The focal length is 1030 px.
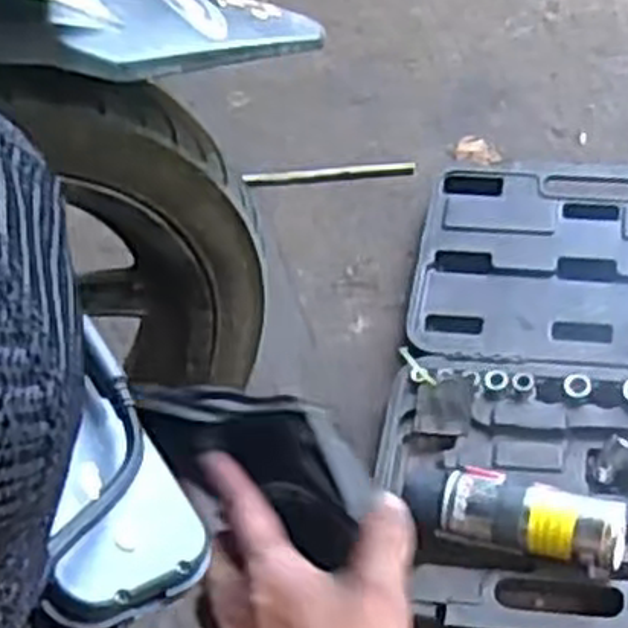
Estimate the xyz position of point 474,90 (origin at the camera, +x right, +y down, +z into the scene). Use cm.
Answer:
(19.3, -26.8, 122.0)

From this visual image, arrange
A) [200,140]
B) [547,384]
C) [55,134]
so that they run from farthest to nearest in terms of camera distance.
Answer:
1. [547,384]
2. [200,140]
3. [55,134]

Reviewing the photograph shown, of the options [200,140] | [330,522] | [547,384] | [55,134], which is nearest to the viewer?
[330,522]

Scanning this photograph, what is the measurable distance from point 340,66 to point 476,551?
28.00 inches

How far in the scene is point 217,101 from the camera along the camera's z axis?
1295 mm

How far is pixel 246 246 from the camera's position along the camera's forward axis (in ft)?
2.58

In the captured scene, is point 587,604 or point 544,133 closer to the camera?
point 587,604

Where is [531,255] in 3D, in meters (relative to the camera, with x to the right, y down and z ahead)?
(0.216, -0.059, 1.002)

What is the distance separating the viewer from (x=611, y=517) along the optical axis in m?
0.78

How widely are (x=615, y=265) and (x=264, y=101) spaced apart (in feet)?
1.68

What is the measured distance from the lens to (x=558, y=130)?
3.832ft

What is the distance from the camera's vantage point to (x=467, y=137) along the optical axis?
1.18 meters

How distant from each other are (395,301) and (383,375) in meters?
0.09

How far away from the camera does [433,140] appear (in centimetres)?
118.9

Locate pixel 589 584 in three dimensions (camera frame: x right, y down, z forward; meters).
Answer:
(0.215, 0.212, 0.779)

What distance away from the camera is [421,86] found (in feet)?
4.08

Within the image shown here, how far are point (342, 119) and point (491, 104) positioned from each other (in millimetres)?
180

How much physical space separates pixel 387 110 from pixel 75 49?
2.315 feet

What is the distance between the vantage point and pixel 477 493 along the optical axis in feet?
2.63

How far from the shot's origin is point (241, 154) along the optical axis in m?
1.25

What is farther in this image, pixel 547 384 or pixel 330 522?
pixel 547 384

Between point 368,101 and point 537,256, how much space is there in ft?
1.17

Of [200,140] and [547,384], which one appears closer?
[200,140]
